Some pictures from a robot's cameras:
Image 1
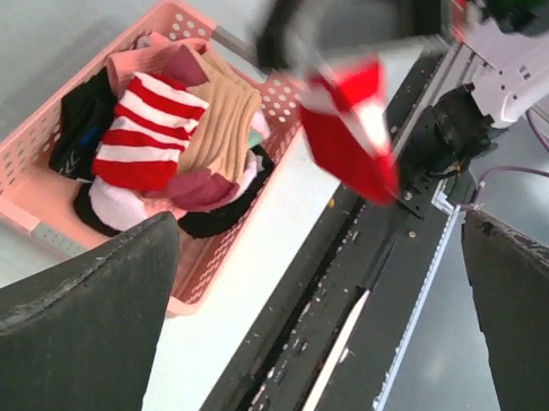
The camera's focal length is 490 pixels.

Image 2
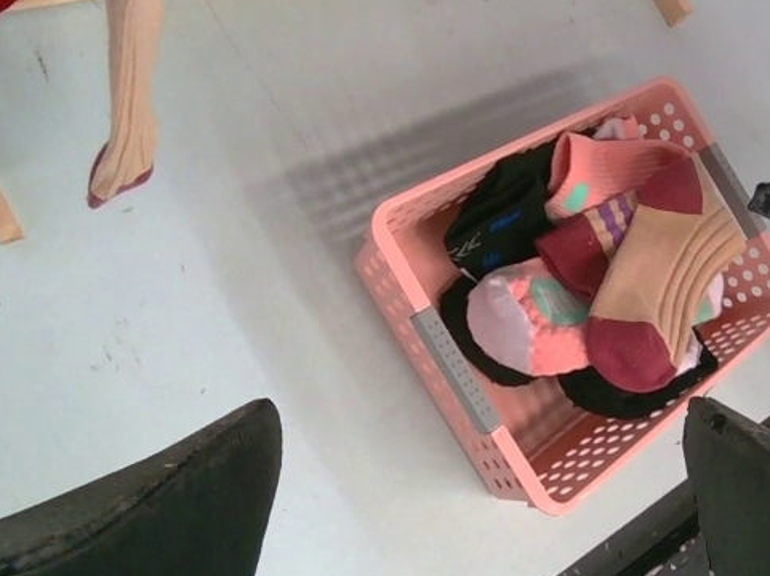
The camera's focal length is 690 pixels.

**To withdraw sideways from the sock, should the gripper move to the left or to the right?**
left

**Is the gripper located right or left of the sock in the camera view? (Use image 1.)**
right

